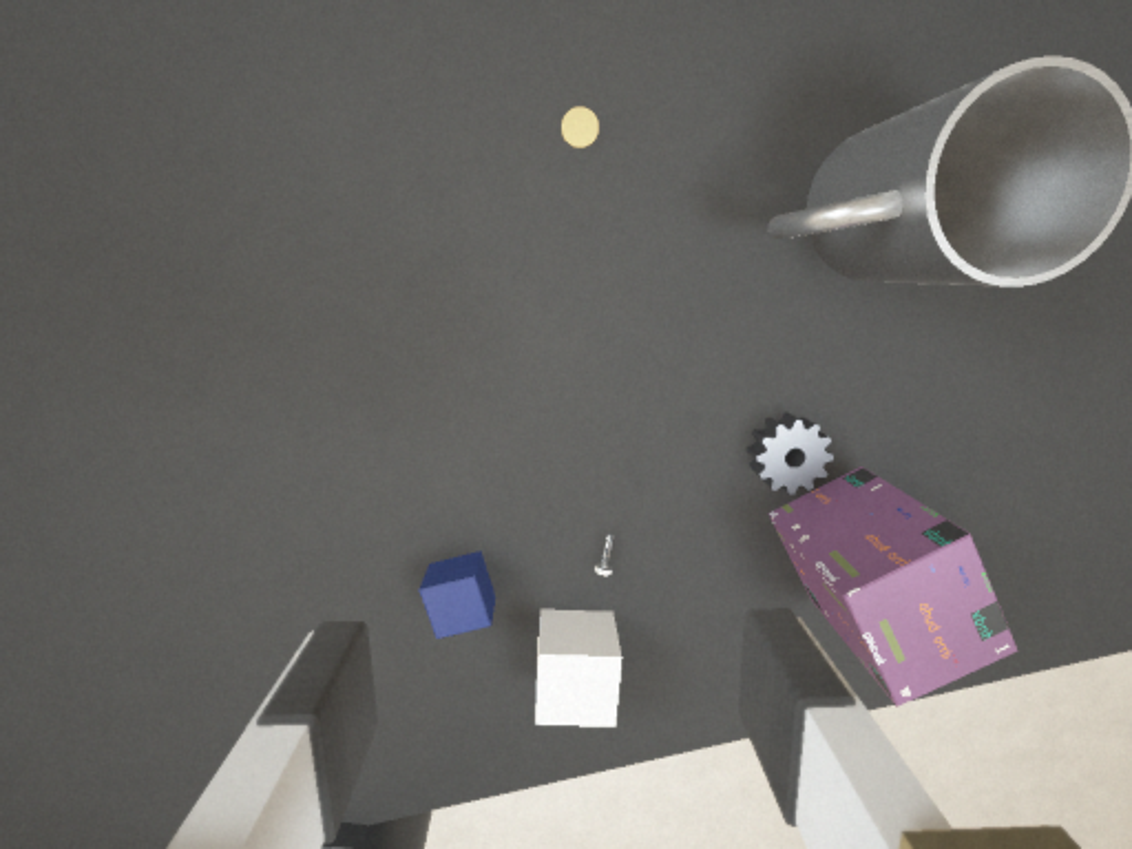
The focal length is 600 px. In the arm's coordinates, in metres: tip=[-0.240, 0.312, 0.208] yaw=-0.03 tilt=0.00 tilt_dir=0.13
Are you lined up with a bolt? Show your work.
Bolt: at (604, 560)
Spot straight below the gripper: (551, 421)
Offset right in the image ~ 0.028 m
Offset up in the image ~ -0.081 m
Image right, in the arm's axes = (cos(yaw), sin(yaw)) = (cos(-0.03), sin(-0.03)) = (1.000, -0.030)
Image up, in the arm's axes = (-sin(yaw), cos(yaw)) = (0.030, 1.000)
Move = offset right * image right + offset up * image up = 0.028 * (1.000, -0.030) + (-0.081) * (0.030, 1.000) = (0.026, -0.082) m
Target = tip + move = (-0.240, 0.312) + (0.026, -0.082) = (-0.214, 0.230) m
Length of the move = sqrt(0.026**2 + (-0.082)**2) = 0.086 m
Lined up (within 0.02 m)? 0.086 >= 0.02, so no
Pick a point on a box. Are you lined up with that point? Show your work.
Box: at (894, 582)
Spot straight below the gripper: (551, 421)
Offset right in the image ~ 0.145 m
Offset up in the image ~ -0.051 m
Image right, in the arm's axes = (cos(yaw), sin(yaw)) = (cos(-0.03), sin(-0.03)) = (1.000, -0.030)
Image up, in the arm's axes = (-sin(yaw), cos(yaw)) = (0.030, 1.000)
Move = offset right * image right + offset up * image up = 0.145 * (1.000, -0.030) + (-0.051) * (0.030, 1.000) = (0.143, -0.055) m
Target = tip + move = (-0.240, 0.312) + (0.143, -0.055) = (-0.097, 0.257) m
Length of the move = sqrt(0.143**2 + (-0.055)**2) = 0.153 m
Lined up (within 0.02 m)? 0.153 >= 0.02, so no
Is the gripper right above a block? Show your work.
Block: at (458, 595)
Spot straight below the gripper: (551, 421)
Offset right in the image ~ -0.051 m
Offset up in the image ~ -0.087 m
Image right, in the arm's axes = (cos(yaw), sin(yaw)) = (cos(-0.03), sin(-0.03)) = (1.000, -0.030)
Image up, in the arm's axes = (-sin(yaw), cos(yaw)) = (0.030, 1.000)
Move = offset right * image right + offset up * image up = -0.051 * (1.000, -0.030) + (-0.087) * (0.030, 1.000) = (-0.054, -0.085) m
Target = tip + move = (-0.240, 0.312) + (-0.054, -0.085) = (-0.294, 0.227) m
Length of the move = sqrt((-0.054)**2 + (-0.085)**2) = 0.101 m
Lined up (within 0.02 m)? 0.101 >= 0.02, so no
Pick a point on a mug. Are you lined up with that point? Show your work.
Mug: at (993, 182)
Spot straight below the gripper: (551, 421)
Offset right in the image ~ 0.203 m
Offset up in the image ~ 0.116 m
Image right, in the arm's axes = (cos(yaw), sin(yaw)) = (cos(-0.03), sin(-0.03)) = (1.000, -0.030)
Image up, in the arm's axes = (-sin(yaw), cos(yaw)) = (0.030, 1.000)
Move = offset right * image right + offset up * image up = 0.203 * (1.000, -0.030) + 0.116 * (0.030, 1.000) = (0.206, 0.110) m
Target = tip + move = (-0.240, 0.312) + (0.206, 0.110) = (-0.034, 0.422) m
Length of the move = sqrt(0.206**2 + 0.110**2) = 0.234 m
Lined up (within 0.02 m)? 0.234 >= 0.02, so no
